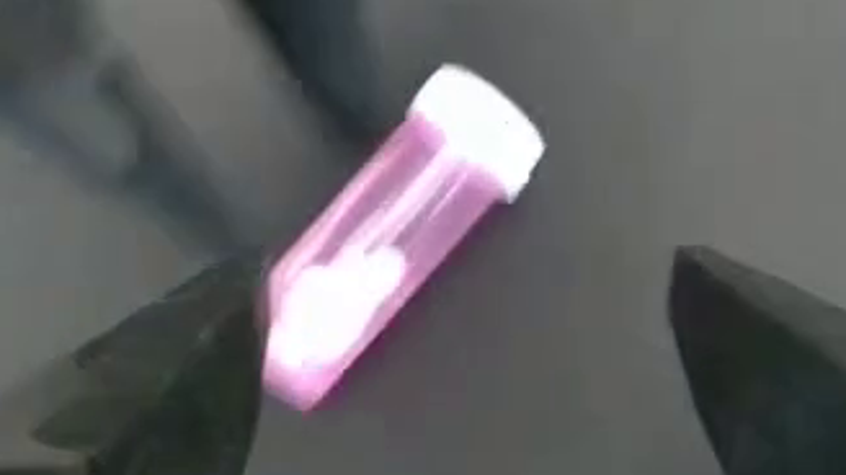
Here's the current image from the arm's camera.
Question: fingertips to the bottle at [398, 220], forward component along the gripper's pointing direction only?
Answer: 4.8 cm.

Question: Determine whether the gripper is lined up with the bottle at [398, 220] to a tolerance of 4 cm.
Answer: yes

